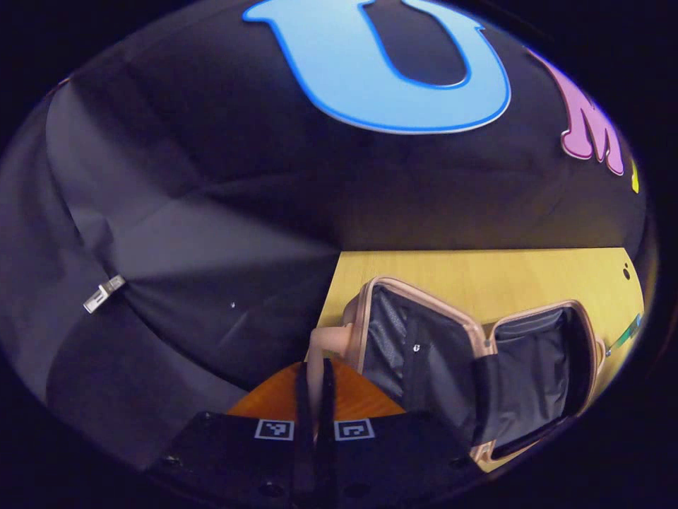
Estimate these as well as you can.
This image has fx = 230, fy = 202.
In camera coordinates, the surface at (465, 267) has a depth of 457 millimeters.
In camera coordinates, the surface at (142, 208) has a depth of 288 millimeters.
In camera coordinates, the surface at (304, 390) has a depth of 95 millimeters.
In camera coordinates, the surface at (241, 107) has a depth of 242 millimeters.
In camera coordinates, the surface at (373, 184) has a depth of 363 millimeters.
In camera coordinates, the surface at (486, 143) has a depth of 256 millimeters.
